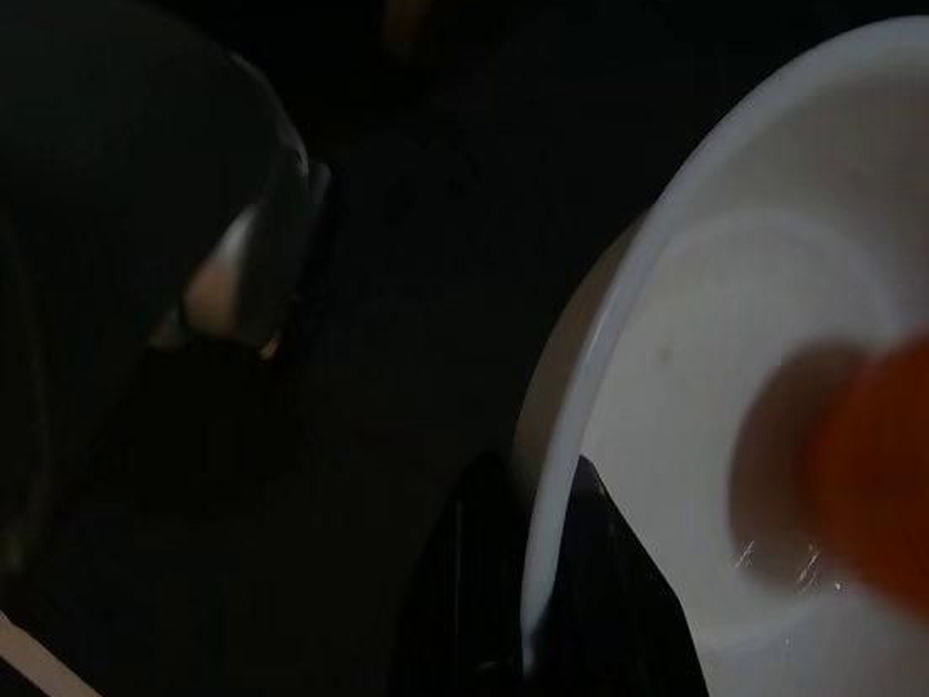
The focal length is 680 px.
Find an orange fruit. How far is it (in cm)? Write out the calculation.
Pixel: (901, 463)
Edge pixels: (900, 349), (900, 600)
Apparent size = 600 - 349 = 251 px
Physical size ~ 5.0 cm
Distance from the camera = focal length * physical size / apparent size = 680 * 5.0 / 251 = 13.5 cm
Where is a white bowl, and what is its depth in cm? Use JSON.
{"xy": [822, 233], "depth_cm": 13.5}
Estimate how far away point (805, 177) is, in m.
0.122
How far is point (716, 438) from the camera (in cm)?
13.7
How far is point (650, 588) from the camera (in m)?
0.072
